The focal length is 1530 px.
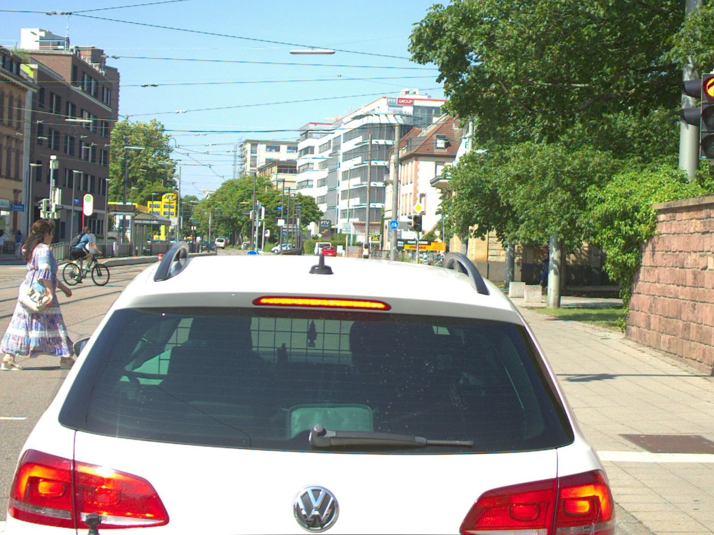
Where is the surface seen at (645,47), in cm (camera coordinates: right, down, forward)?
(577, -436, 3052)

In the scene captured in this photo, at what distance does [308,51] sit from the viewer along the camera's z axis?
5781 cm

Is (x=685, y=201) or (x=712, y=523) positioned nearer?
(x=712, y=523)

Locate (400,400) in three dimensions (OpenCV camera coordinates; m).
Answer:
(0.11, 0.32, 3.73)

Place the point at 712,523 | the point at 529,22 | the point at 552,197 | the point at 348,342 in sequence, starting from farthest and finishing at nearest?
1. the point at 552,197
2. the point at 529,22
3. the point at 712,523
4. the point at 348,342

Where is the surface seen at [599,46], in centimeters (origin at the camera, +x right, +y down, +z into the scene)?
(412, -374, 2599)

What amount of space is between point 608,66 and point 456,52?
283 centimetres

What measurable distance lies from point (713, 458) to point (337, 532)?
7.50m

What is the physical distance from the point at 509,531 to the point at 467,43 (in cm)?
2437

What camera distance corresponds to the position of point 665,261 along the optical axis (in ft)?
70.7

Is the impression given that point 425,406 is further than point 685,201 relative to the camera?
No

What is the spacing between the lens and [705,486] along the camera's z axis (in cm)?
939

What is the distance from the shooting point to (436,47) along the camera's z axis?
27898 millimetres

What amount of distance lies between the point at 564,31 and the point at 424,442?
2327 centimetres

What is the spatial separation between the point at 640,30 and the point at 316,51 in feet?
109

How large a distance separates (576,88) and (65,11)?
9.69m

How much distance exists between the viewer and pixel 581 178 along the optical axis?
38784mm

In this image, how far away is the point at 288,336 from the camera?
3933mm

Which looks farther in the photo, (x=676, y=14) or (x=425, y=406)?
(x=676, y=14)

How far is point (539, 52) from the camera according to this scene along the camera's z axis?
27.0 meters

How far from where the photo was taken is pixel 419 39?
28161mm

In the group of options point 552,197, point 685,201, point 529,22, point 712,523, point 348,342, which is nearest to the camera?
point 348,342

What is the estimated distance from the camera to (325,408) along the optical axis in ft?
12.8
